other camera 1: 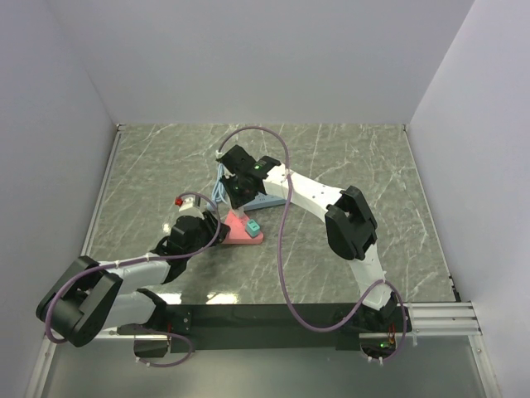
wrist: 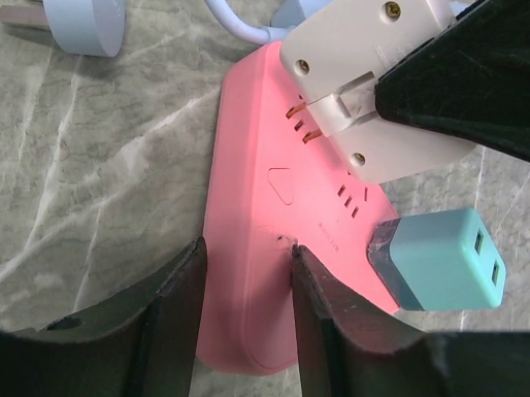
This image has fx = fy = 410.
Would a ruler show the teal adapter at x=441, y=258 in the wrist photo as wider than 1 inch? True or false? true
